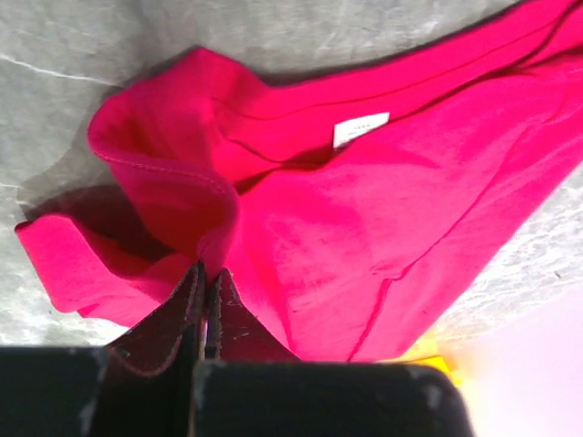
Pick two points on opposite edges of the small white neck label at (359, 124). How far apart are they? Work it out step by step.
Actual span ≈ 2.3 cm
Edge pixels: (334, 138), (382, 112)
Span in the image = √((382 - 334)² + (138 - 112)²) = 55 px
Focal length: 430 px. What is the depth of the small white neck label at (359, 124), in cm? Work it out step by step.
Distance = focal length · actual span / span in the image = 430 · 2.3 / 55 = 18.0 cm
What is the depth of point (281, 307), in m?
0.318
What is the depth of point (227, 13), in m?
0.139
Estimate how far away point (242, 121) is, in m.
0.172
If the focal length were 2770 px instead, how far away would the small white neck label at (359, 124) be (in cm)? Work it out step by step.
Distance = focal length · actual span / span in the image = 2770 · 2.3 / 55 = 115.8 cm
